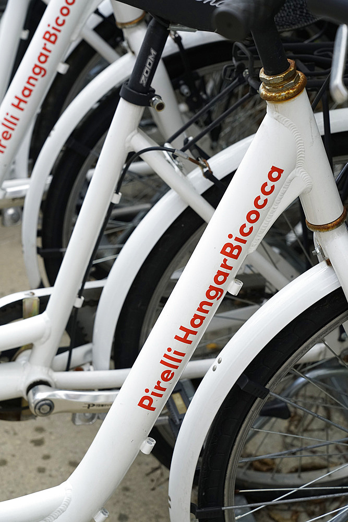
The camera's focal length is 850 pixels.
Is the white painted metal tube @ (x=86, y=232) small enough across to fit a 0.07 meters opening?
Yes
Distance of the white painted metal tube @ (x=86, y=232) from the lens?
The z-distance from the camera to the white painted metal tube @ (x=86, y=232) is 1.11 meters.
